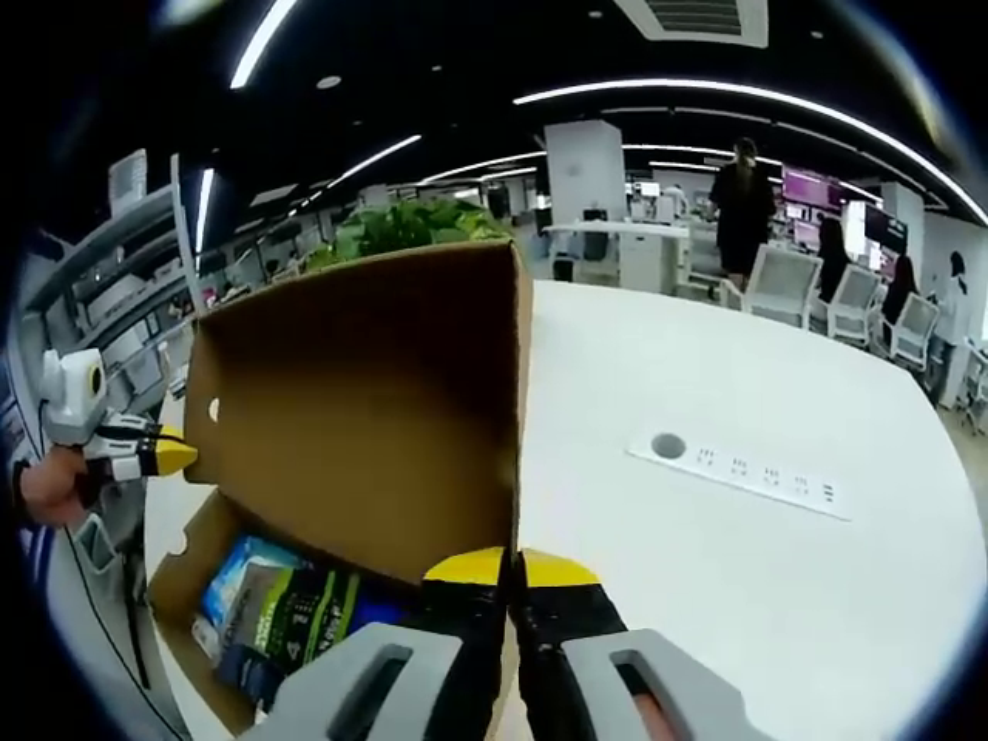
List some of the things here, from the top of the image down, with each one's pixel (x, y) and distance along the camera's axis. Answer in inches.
green leafy plant: [406, 224]; 16.3 in
white desk: [650, 257]; 98.6 in
black and green package: [304, 613]; 5.6 in

